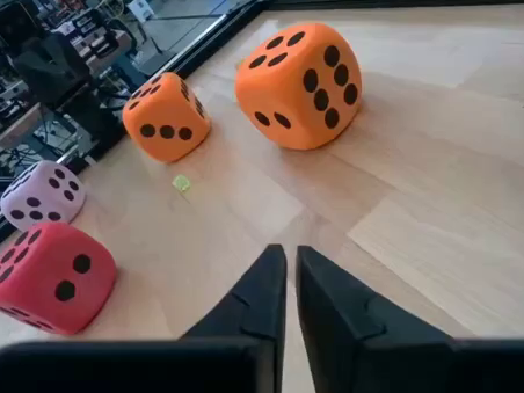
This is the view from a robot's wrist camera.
Prompt: If y coordinates were measured upward from the bottom edge of the photo, which of the orange die located at (299, 81) or the red die located at (52, 275) would have the smaller y?
Response: the red die

Prompt: In the camera's image, would moving the orange die located at (299, 81) straight to the left head it toward the red die located at (52, 275)?
Response: yes

Prompt: If I put my fingers on the left side of the orange die located at (299, 81), from the camera's view, are they between the orange die located at (299, 81) and the red die located at (52, 275)?
Response: yes

